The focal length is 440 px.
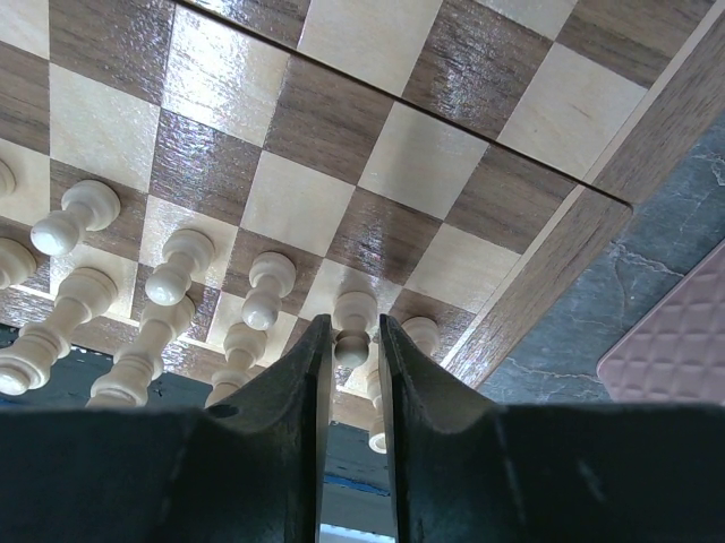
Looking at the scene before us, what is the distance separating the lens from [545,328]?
0.666 ft

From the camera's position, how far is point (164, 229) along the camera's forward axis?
0.494 feet

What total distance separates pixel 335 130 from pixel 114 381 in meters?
0.099

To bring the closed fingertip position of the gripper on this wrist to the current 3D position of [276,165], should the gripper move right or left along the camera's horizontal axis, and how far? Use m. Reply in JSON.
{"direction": "left", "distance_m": 0.023}

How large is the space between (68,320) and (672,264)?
229mm

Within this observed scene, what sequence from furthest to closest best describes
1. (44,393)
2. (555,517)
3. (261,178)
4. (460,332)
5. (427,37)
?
(44,393) → (460,332) → (261,178) → (427,37) → (555,517)

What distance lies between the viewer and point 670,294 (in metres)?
0.188

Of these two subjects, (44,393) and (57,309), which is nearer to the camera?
(57,309)

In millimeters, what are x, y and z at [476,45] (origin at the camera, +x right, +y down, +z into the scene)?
(30, -59, 114)

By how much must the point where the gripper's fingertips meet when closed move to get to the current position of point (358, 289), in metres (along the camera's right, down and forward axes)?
(0.002, -0.012, 0.012)

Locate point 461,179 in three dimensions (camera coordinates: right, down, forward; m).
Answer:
(0.031, -0.028, 0.136)

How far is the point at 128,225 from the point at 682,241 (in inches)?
8.22

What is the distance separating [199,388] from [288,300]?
10.3 centimetres

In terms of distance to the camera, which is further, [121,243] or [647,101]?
[121,243]

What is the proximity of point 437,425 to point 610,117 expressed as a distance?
108 mm

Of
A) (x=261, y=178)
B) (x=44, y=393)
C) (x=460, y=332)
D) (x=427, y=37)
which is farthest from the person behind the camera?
(x=44, y=393)

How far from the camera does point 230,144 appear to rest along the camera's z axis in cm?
13.2

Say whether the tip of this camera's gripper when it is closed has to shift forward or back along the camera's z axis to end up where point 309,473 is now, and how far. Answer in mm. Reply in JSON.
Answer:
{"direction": "back", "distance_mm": 58}

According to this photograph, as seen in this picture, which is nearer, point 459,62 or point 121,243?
point 459,62

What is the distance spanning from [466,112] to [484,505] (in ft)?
0.349

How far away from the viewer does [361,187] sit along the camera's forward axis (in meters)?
0.138

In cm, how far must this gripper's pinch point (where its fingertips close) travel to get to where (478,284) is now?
4.7

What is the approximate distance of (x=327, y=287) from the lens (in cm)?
16.2

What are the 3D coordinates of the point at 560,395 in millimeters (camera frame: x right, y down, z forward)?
(104, 64, 228)

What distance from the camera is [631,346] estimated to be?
198mm

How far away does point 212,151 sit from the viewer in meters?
0.134

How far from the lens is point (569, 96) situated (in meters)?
0.121
